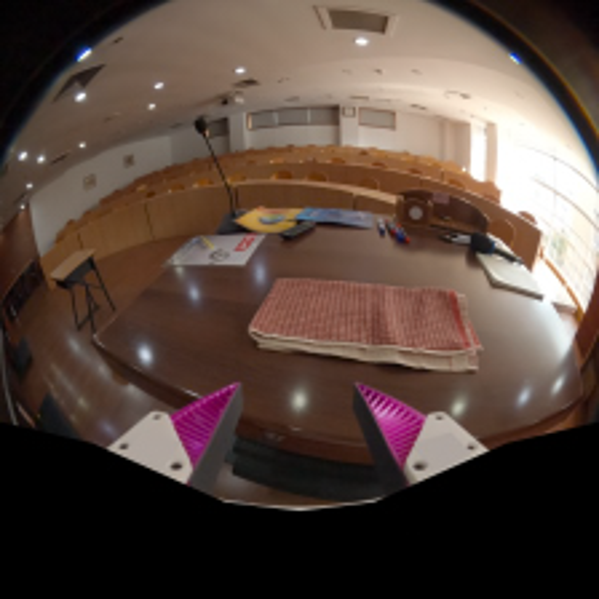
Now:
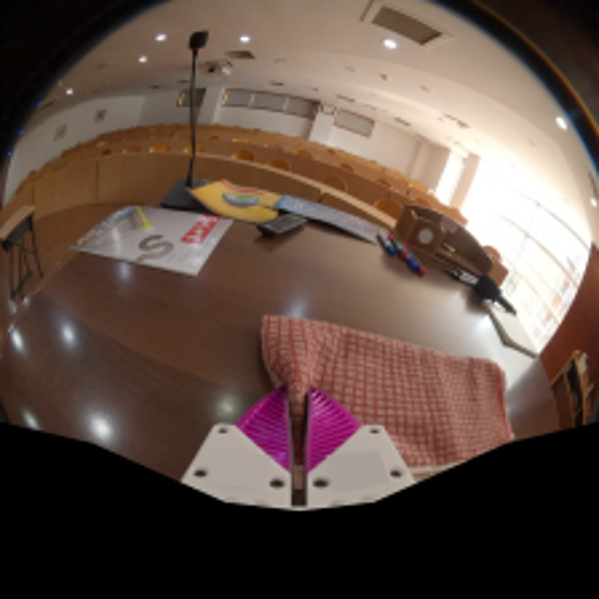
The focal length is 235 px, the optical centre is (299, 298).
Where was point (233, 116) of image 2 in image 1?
[264, 137]
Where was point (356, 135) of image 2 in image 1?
[383, 129]
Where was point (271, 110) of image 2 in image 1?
[297, 125]
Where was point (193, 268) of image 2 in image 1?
[242, 262]
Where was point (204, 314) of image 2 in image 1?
[247, 280]
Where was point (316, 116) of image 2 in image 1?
[340, 120]
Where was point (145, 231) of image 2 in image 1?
[211, 249]
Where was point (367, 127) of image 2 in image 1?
[390, 119]
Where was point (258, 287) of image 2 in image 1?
[277, 266]
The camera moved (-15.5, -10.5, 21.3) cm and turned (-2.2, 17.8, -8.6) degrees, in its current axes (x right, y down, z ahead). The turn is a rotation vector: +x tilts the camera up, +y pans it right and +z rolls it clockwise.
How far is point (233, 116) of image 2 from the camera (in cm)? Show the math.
Same point in image 1: (264, 137)
Lens distortion: too large to triangulate
Depth by eye: about 525.3 cm
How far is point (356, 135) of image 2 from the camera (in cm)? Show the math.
Same point in image 1: (383, 129)
Lens distortion: too large to triangulate
Depth by eye: about 558.3 cm
